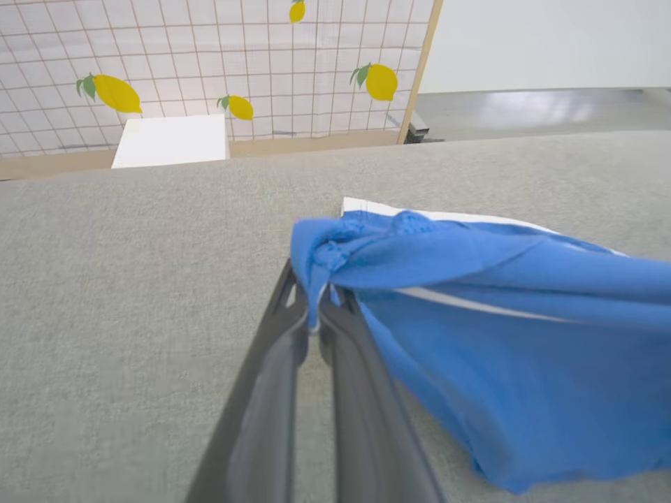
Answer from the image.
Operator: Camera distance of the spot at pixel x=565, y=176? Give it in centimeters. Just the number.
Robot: 35.8
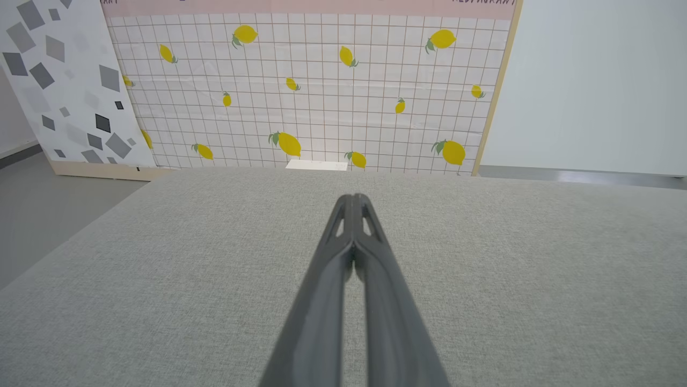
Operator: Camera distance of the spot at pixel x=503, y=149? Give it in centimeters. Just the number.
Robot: 108.1
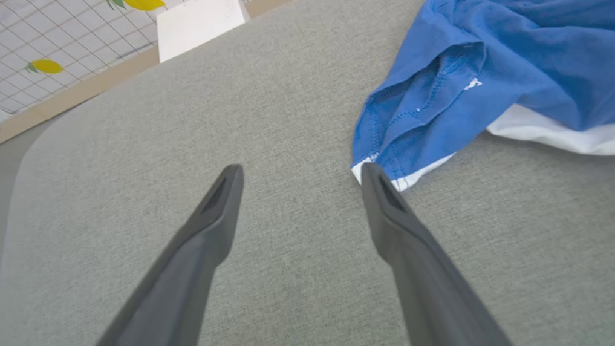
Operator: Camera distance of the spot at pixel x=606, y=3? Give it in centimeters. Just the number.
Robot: 16.7
